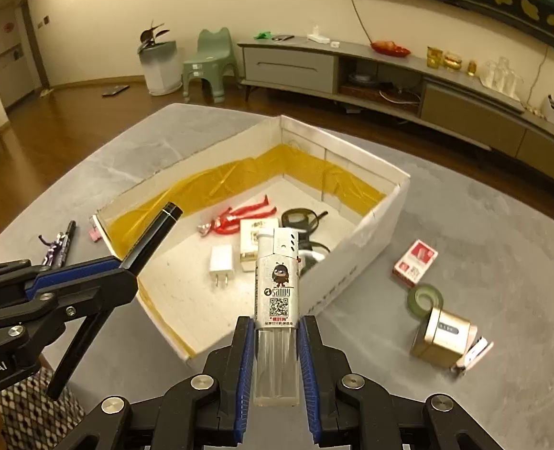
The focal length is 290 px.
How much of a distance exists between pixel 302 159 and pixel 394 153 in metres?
0.252

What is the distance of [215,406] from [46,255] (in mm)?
505

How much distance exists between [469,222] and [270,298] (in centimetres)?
45.6

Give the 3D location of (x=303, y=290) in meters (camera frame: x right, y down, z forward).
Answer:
(0.022, 0.054, 0.237)

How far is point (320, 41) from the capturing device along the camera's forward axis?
1.509 m

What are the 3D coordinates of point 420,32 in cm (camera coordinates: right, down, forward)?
(82.1, -112.7, 128.5)

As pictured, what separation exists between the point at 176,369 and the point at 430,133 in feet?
5.923

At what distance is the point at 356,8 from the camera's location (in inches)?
54.05

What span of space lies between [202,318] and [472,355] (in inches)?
12.72

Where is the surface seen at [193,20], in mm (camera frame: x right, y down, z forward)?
(-659, -1667, 1902)

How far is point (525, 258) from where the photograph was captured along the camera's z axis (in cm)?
37.0

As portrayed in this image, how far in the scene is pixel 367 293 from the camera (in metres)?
0.349

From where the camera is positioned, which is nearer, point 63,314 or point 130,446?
point 130,446

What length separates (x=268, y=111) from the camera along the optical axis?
1.793 metres

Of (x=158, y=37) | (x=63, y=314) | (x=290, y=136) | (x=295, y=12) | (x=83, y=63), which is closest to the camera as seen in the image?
(x=63, y=314)

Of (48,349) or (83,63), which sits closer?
(48,349)

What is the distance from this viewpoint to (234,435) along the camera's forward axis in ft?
0.200

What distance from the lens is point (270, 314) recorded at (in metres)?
0.118

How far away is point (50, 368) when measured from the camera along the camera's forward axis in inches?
10.64

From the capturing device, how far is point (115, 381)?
0.269 metres

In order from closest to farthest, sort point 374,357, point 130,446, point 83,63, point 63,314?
1. point 130,446
2. point 63,314
3. point 374,357
4. point 83,63

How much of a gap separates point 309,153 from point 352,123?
4.541 feet

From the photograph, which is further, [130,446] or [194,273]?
[194,273]
